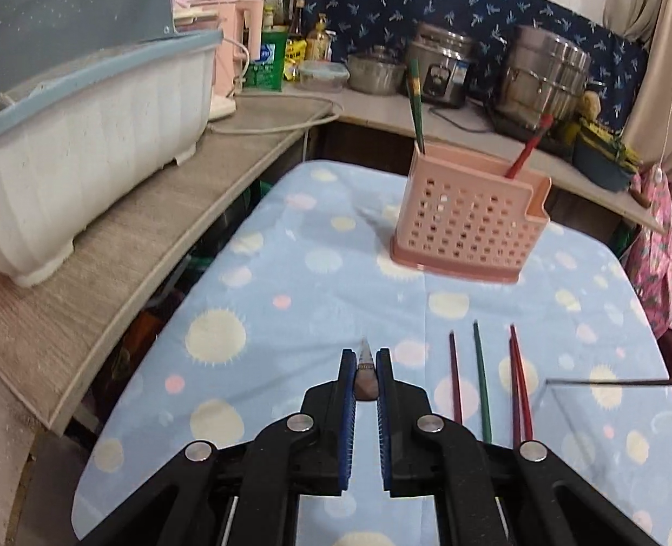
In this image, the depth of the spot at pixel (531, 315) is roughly 37.1 centimeters.
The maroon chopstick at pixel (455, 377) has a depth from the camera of 30.2 centimeters.
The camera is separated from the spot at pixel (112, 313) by 23.7 centimeters.
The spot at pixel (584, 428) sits 25.5 centimeters from the camera.
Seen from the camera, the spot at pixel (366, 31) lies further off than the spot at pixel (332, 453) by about 98.5 centimeters.
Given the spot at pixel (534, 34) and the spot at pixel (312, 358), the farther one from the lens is the spot at pixel (534, 34).
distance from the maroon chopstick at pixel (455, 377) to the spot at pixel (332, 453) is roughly 26.8 centimeters
